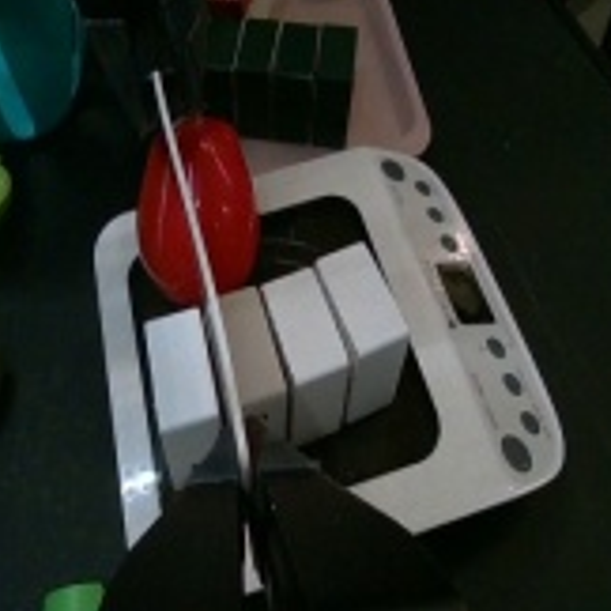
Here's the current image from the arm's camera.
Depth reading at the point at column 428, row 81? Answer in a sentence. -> The point at column 428, row 81 is at a depth of 0.386m.
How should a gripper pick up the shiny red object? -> Grip it gently around its sides, since its surface is smooth and rounded and could slip.
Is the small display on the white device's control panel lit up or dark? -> The display looks dark.
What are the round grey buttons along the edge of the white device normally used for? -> Controlling the device's settings
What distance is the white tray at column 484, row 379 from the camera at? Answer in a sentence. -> The scene depth at the white tray at column 484, row 379 is 0.253m.
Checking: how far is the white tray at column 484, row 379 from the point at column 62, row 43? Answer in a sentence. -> The white tray at column 484, row 379 and the point at column 62, row 43 are 0.251m apart.
